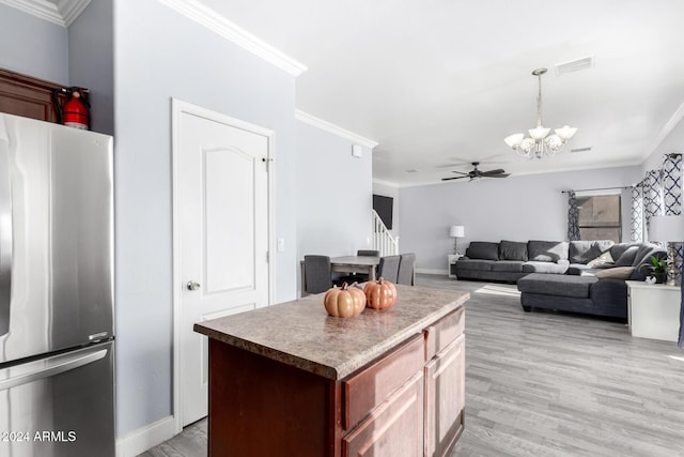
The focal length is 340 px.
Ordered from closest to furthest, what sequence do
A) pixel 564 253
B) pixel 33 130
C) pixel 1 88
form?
pixel 33 130 → pixel 1 88 → pixel 564 253

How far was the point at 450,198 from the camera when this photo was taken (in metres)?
9.51

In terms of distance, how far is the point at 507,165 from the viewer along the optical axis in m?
7.54

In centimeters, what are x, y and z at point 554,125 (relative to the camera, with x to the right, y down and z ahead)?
(295, -143, 472)

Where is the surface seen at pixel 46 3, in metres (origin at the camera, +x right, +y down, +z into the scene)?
(-1.86, -1.41, 2.14)

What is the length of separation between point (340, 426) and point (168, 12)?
8.11 feet

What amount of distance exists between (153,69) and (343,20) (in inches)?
50.3

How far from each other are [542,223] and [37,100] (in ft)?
30.0

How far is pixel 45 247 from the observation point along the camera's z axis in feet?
5.03

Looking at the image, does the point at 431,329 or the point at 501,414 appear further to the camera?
the point at 501,414

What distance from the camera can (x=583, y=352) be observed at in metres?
3.46

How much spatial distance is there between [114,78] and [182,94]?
15.2 inches

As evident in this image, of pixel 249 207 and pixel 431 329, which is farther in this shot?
pixel 249 207

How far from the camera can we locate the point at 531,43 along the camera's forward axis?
2.60 meters

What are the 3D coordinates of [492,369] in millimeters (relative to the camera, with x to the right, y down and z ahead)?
(1351, 1269, 3053)

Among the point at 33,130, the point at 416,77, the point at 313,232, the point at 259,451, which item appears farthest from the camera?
the point at 313,232

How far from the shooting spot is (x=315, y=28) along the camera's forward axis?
8.02 feet

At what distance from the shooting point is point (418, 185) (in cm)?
1005

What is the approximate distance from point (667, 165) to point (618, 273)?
1607 mm

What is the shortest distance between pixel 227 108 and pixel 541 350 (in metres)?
3.76

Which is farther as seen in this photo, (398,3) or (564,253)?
(564,253)

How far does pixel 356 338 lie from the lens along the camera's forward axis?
3.97 ft

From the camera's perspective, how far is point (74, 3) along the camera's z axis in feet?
6.84
